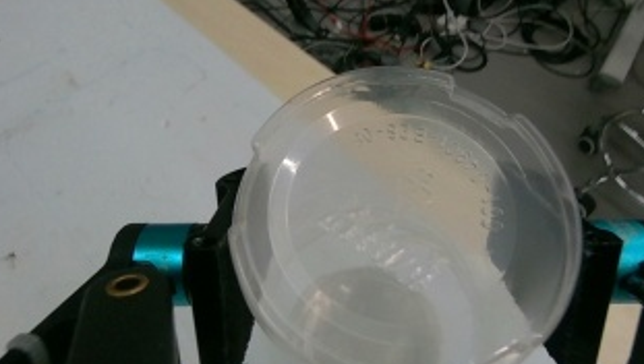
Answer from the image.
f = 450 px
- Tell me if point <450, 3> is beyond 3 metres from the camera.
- no
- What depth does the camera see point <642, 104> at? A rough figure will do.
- 1.3 metres
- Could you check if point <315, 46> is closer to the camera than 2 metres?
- yes
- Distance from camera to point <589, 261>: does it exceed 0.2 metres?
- no
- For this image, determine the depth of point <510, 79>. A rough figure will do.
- 1.3 metres
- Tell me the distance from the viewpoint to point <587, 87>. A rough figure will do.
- 1.3 metres
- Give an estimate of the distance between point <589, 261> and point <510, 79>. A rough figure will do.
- 1.4 metres
